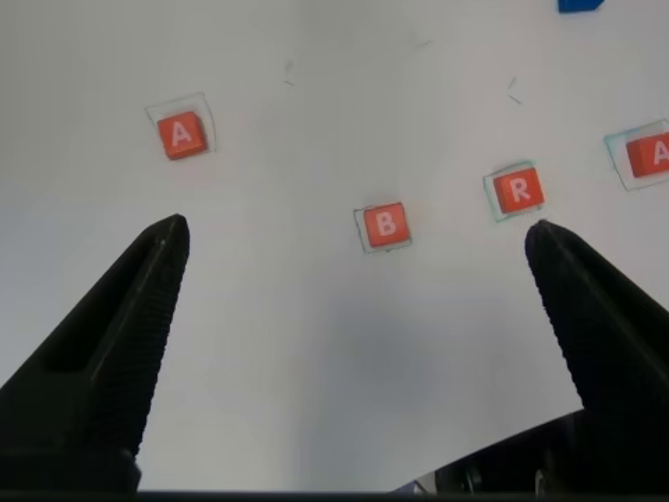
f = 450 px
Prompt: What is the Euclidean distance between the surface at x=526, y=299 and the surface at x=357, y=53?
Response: 24.3cm or so.

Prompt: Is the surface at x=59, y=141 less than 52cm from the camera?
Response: Yep.

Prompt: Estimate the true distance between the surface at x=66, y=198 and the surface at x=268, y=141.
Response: Around 17.0cm, point to point.

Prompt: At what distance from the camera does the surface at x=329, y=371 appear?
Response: The depth is 36.2cm.

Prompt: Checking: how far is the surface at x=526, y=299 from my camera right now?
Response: Somewhere near 37.1cm.

